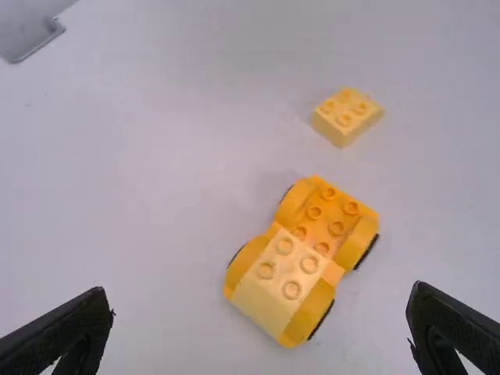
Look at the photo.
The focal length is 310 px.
Can you tell me whether the yellow toy car at [284, 265] or the yellow block at [347, 118] is smaller in real life? the yellow block
To drag the yellow block at [347, 118] across to the yellow toy car at [284, 265], does it go up or down in the image? down
To be centred horizontally in the shot, must the yellow block at [347, 118] move to the right or to the left? left
